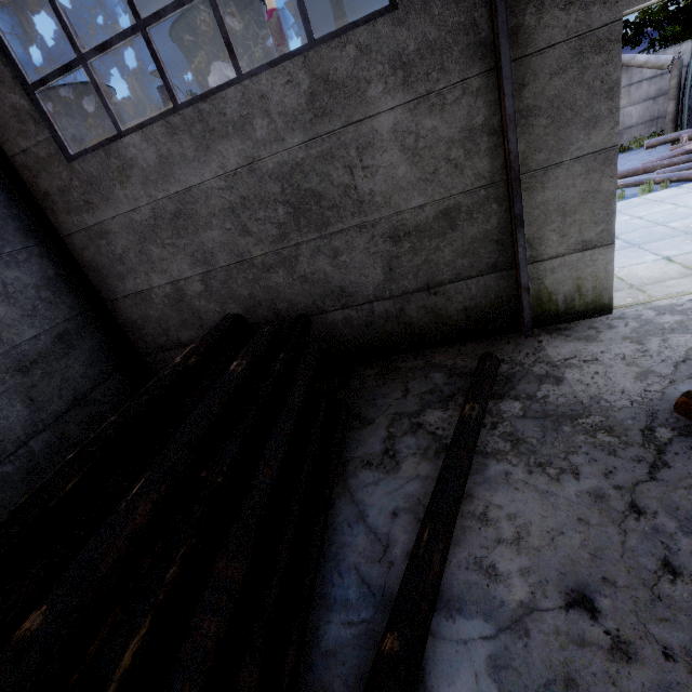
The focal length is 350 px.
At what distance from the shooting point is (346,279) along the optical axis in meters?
6.04

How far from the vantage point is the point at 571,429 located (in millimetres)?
3980

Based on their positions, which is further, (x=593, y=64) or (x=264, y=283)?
(x=264, y=283)

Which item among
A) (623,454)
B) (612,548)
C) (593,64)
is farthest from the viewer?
(593,64)

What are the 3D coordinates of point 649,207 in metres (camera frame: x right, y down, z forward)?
(8.44, -3.87, 9.63)

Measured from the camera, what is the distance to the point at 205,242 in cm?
609

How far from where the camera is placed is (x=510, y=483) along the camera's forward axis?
3631 millimetres

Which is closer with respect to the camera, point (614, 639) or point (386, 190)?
point (614, 639)

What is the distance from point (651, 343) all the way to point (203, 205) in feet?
23.2

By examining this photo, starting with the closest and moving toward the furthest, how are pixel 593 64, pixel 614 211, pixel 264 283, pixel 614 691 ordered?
pixel 614 691 < pixel 593 64 < pixel 614 211 < pixel 264 283

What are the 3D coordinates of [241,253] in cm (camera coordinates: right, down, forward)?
(-184, -163, 609)

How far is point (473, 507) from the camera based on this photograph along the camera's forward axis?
353 cm

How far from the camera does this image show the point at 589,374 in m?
4.64

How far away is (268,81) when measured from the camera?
480 cm

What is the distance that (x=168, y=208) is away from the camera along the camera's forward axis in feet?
19.3

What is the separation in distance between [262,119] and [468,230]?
11.4 feet

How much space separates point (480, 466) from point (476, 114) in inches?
179

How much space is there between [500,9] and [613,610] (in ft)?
19.5

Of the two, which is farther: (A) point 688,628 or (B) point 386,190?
(B) point 386,190

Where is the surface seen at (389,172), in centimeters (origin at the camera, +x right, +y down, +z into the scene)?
(65, -257, 513)

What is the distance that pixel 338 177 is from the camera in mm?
5266

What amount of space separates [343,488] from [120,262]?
5.84m

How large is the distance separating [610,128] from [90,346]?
30.1ft
